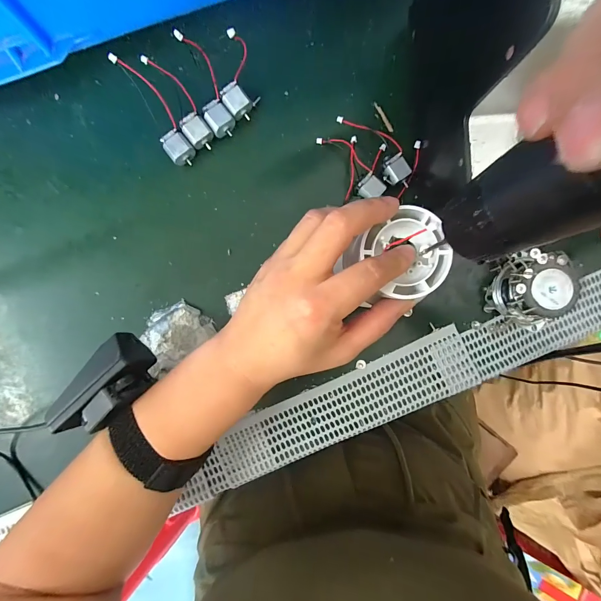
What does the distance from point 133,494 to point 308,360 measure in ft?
0.48

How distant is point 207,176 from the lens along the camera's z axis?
0.26m

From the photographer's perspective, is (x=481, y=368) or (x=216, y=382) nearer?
(x=216, y=382)

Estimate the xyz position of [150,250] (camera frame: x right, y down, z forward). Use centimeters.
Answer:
(-12.8, -4.3, 26.6)

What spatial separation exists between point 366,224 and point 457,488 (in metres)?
0.30

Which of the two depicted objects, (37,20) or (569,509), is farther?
(569,509)

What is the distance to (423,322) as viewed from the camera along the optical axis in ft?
0.87

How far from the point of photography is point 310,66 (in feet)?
0.86

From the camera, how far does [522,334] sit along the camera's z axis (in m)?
0.27

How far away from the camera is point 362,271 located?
0.522ft

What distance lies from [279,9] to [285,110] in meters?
0.09

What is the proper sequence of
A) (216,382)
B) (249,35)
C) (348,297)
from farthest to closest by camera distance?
(249,35)
(216,382)
(348,297)

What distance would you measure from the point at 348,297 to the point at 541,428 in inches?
32.42

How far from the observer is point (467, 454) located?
386 mm

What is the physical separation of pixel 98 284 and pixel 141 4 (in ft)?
0.70

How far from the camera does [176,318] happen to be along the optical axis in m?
0.26

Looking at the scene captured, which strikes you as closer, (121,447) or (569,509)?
(121,447)

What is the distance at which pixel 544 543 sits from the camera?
0.70m

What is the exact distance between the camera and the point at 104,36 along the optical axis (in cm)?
23.0

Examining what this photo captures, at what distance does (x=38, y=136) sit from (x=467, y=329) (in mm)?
396

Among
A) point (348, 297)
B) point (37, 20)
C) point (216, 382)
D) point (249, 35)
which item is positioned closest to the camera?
point (348, 297)

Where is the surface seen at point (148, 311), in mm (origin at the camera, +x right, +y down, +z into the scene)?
(-129, 10, 266)

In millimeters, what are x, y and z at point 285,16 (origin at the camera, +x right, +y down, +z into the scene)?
(-13, -239, 263)
